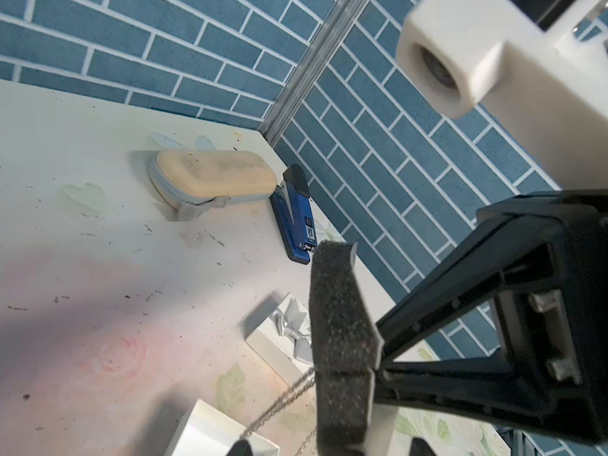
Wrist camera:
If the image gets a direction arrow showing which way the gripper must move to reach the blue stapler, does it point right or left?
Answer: Left.
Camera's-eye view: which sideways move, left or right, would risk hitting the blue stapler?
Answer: Left.
